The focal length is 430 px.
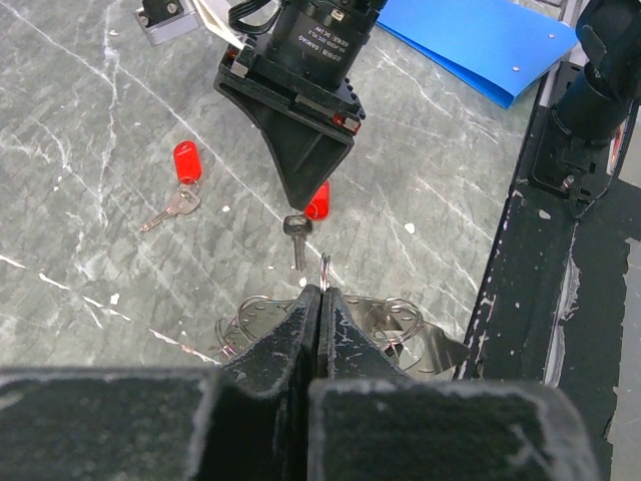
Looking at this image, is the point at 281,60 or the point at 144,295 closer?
the point at 281,60

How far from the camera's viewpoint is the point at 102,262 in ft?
1.137

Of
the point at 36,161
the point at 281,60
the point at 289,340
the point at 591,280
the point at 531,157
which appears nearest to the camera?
the point at 289,340

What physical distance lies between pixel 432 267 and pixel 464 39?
298 mm

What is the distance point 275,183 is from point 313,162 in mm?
80

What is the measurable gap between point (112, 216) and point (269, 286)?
0.146m

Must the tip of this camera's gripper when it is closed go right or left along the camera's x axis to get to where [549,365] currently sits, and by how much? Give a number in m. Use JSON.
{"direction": "right", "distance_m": 0.173}

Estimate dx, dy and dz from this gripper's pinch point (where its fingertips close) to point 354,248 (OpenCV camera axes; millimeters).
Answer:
(27, -12, 215)

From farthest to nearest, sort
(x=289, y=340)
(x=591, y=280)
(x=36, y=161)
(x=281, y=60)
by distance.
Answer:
(x=36, y=161)
(x=591, y=280)
(x=281, y=60)
(x=289, y=340)

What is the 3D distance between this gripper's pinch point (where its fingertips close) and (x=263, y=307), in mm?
193

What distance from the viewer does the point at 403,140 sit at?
0.428m

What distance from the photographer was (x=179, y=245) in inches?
14.06

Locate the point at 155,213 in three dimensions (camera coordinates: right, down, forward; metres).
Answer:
(-0.138, -0.022, 0.371)

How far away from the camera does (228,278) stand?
346 mm

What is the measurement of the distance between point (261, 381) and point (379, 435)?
4.5 cm

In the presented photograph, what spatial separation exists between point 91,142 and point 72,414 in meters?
0.430

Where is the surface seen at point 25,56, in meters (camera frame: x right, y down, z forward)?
(-0.301, -0.188, 0.454)

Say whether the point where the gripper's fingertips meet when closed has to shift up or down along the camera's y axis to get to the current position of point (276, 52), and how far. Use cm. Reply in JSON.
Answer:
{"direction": "up", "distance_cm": 13.5}

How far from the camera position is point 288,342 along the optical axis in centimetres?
9.4

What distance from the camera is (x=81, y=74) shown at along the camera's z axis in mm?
446

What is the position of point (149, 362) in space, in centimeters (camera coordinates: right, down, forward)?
(-12.0, 8.6, 31.1)

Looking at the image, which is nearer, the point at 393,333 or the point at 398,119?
the point at 393,333

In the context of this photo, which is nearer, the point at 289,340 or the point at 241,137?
the point at 289,340

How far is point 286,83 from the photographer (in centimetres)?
27.4

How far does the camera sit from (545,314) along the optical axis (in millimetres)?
341

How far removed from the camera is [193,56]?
47.0 centimetres

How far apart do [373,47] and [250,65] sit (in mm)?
280
